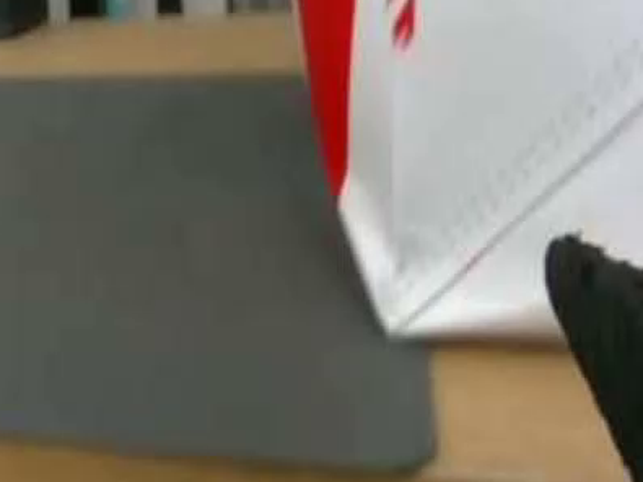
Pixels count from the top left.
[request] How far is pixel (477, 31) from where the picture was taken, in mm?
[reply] I'd estimate 236mm.
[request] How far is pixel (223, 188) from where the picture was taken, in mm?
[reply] I'd estimate 402mm.
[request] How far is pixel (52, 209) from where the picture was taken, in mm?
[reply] I'd estimate 374mm.
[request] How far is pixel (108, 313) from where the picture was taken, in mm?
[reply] I'd estimate 290mm.
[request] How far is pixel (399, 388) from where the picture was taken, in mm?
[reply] I'd estimate 248mm.
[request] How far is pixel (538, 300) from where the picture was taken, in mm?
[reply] I'd estimate 251mm.
